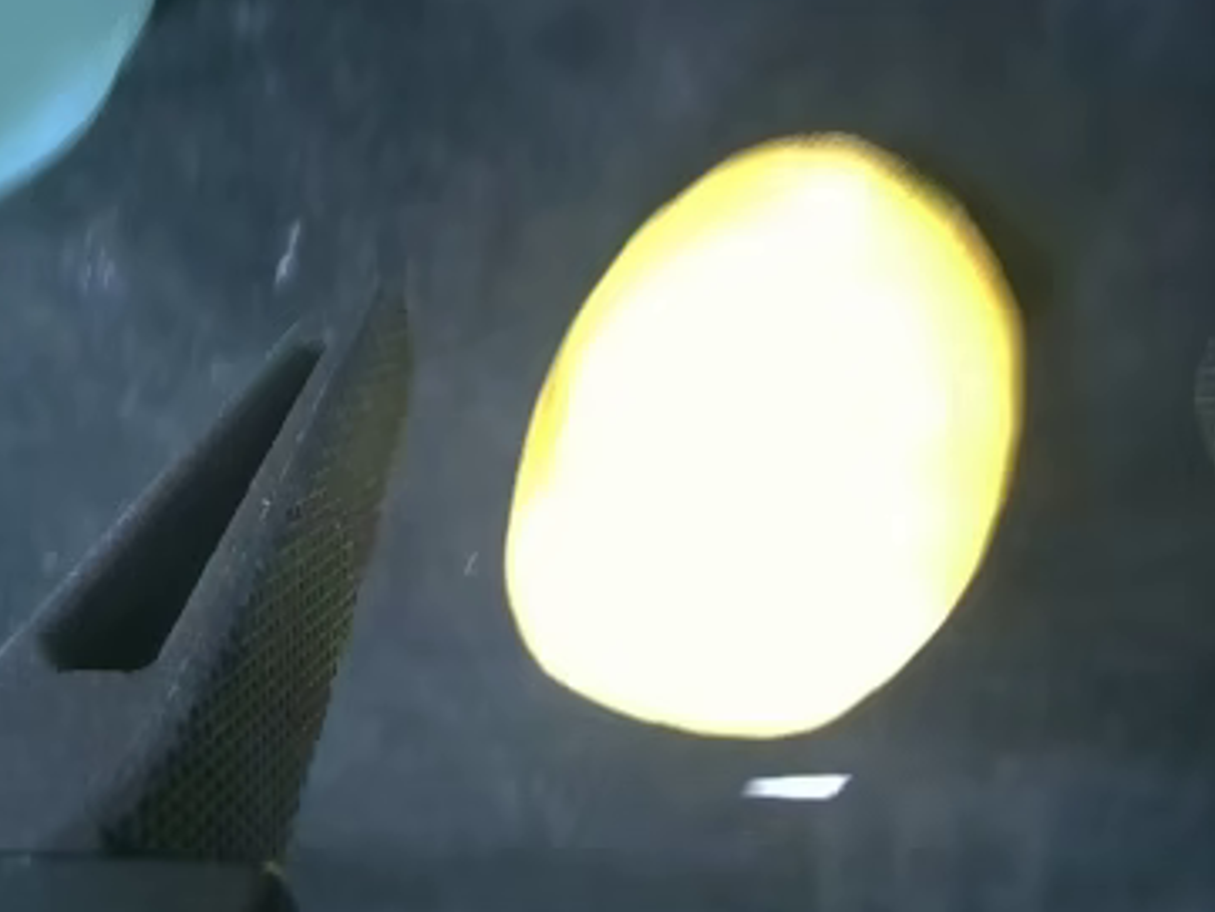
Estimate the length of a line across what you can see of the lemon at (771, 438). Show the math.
True size ~ 5.6 cm
Opposite edges: (552, 365), (996, 513)
Size in pixels = sqrt((996 - 552)**2 + (513 - 365)**2) = 468 px
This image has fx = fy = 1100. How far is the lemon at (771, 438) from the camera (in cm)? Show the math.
Distance = focal length * true size / size in pixels = 1100 * 5.6 / 468 = 13.2 cm
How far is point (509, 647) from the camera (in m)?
0.202
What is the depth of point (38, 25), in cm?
11.1
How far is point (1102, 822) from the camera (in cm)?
22.3
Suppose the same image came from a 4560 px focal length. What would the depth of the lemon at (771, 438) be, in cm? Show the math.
Distance = focal length * true size / size in pixels = 4560 * 5.6 / 468 = 54.6 cm
